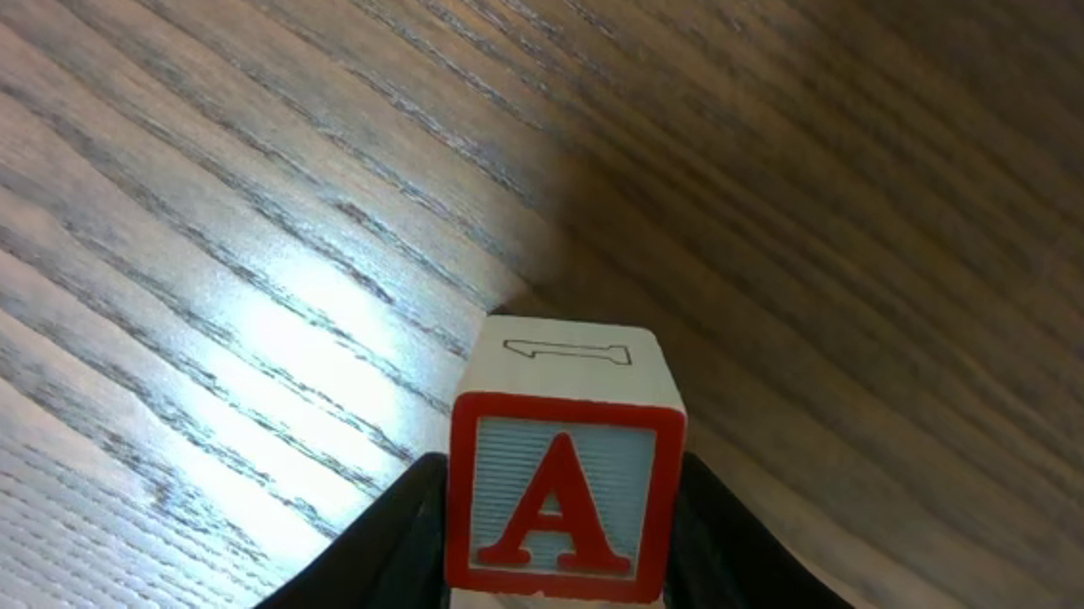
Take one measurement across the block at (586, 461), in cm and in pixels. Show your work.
Real span ≈ 2.9 cm
Endpoints: (451, 450), (679, 470)
Apparent span = √((679 - 451)² + (470 - 450)²) = 229 px
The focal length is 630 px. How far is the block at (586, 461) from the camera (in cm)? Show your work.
Depth = focal length × real span / apparent span = 630 × 2.9 / 229 = 8.0 cm
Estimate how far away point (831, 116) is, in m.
0.100
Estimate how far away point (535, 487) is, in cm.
8.0
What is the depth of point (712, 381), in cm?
11.0
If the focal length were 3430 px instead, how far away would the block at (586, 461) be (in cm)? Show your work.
Depth = focal length × real span / apparent span = 3430 × 2.9 / 229 = 43.4 cm
